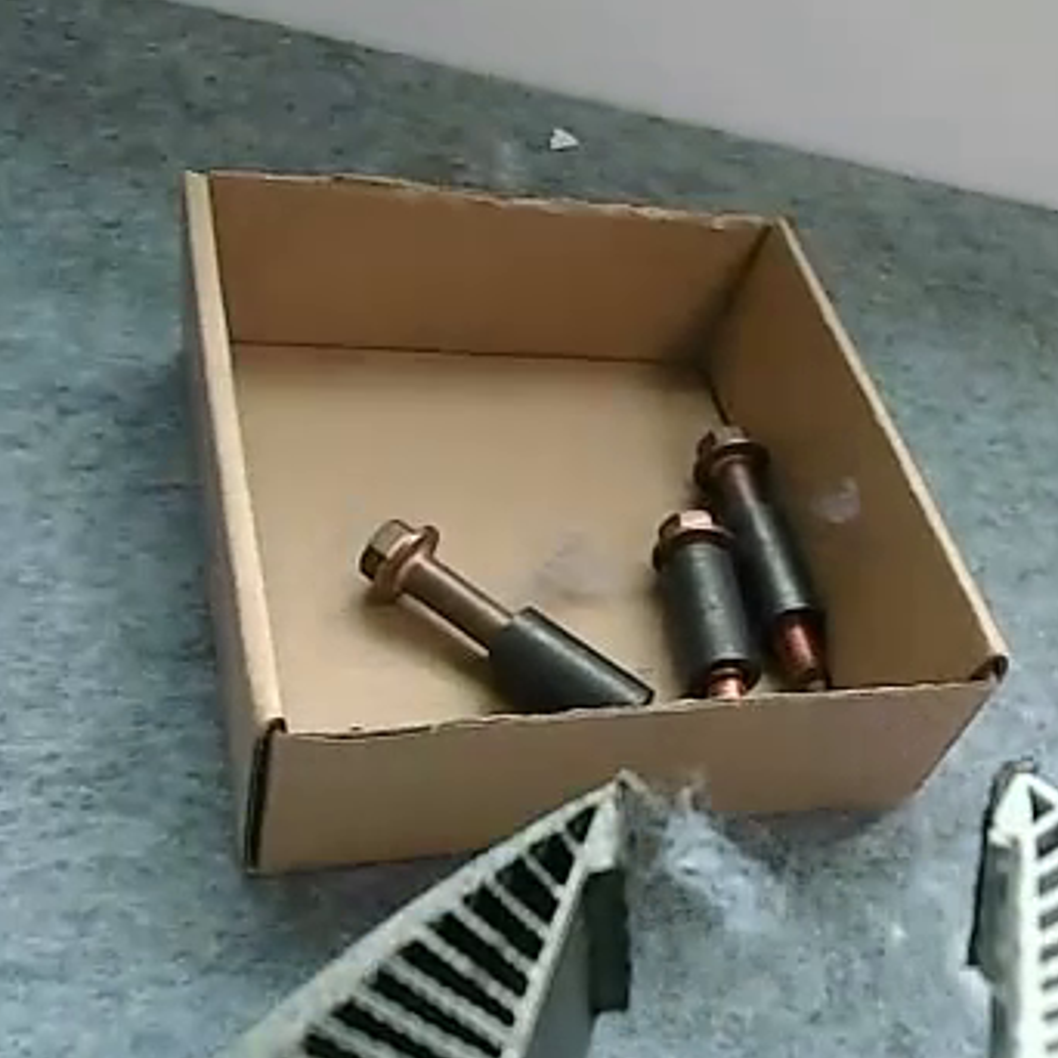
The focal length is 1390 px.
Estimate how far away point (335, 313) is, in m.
0.351
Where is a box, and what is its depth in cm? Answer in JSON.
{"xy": [481, 366], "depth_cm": 37.3}
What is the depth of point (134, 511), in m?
0.315
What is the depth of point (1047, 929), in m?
0.106
